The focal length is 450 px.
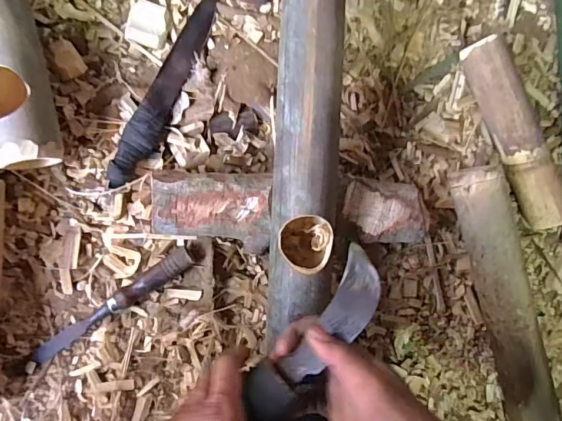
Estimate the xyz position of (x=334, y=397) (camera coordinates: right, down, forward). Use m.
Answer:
(0.047, 0.164, 0.391)

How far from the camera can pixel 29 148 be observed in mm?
459

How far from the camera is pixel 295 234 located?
0.526 m

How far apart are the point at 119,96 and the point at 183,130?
0.084 meters

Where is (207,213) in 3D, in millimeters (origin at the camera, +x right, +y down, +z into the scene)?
(-81, 4, 496)

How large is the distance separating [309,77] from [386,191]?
0.562ft

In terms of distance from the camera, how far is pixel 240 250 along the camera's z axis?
1.818 feet

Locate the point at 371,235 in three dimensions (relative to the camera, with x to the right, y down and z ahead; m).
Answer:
(0.107, 0.030, 0.528)

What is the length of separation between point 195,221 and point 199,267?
0.068m

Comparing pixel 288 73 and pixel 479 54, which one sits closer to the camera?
pixel 288 73

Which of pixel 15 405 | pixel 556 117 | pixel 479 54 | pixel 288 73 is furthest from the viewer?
pixel 556 117

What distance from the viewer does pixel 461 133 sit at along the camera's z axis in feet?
1.995

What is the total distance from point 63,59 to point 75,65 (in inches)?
0.56

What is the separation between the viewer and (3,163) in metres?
0.462

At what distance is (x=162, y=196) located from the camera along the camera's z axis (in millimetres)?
484

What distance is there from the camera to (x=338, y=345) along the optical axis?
0.355m

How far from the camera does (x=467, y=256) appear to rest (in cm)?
59.1

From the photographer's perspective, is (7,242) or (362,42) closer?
(7,242)

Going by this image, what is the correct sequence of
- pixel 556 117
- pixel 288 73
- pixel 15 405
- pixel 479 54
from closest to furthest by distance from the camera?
pixel 288 73 < pixel 15 405 < pixel 479 54 < pixel 556 117

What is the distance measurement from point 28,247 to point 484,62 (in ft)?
1.953

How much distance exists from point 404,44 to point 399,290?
1.077ft

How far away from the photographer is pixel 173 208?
1.594ft
